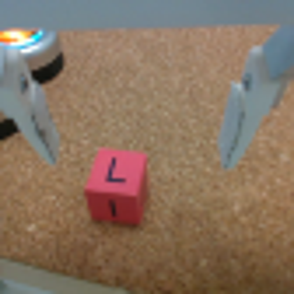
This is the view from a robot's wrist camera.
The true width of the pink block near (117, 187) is 35 mm.
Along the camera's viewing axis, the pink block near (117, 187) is 225 mm out.
